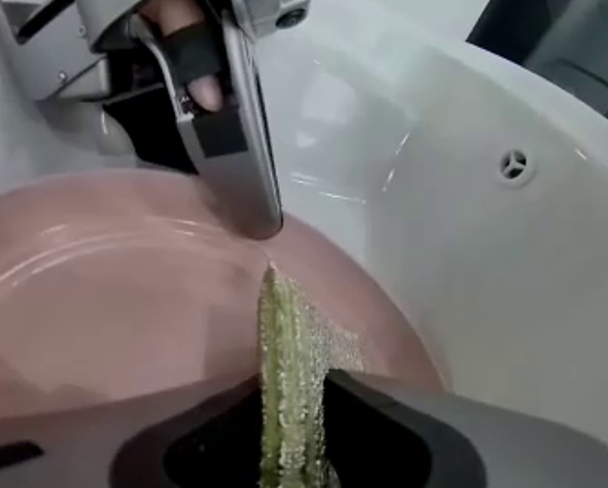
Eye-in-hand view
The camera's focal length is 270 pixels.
| the point at 429,229 observed depth | 177 mm. |
| the plate at 50,295 depth estimate | 99 mm. |
| distance camera to the point at 513,128 | 134 mm. |
